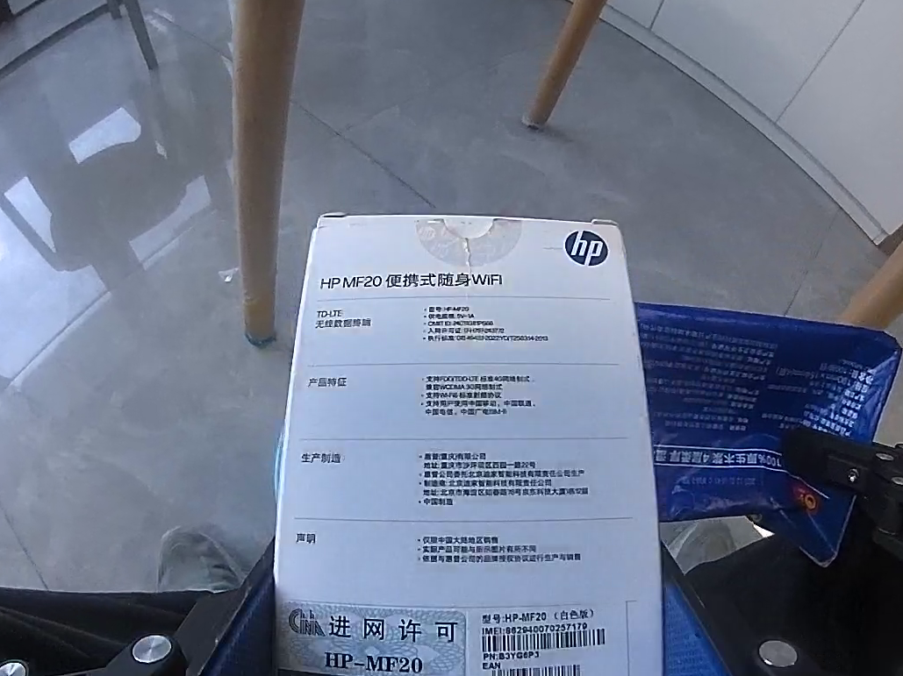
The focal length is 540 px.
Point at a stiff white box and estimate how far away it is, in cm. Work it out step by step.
Location: (466, 479)
Edge pixels: (280, 482), (654, 487)
Size in pixels = sqrt((654 - 280)**2 + (487 - 482)**2) = 374 px
True size ~ 7.2 cm
Distance from the camera = focal length * true size / size in pixels = 540 * 7.2 / 374 = 10.4 cm
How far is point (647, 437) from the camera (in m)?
0.103
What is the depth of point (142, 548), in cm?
54.9
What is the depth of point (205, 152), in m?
0.763
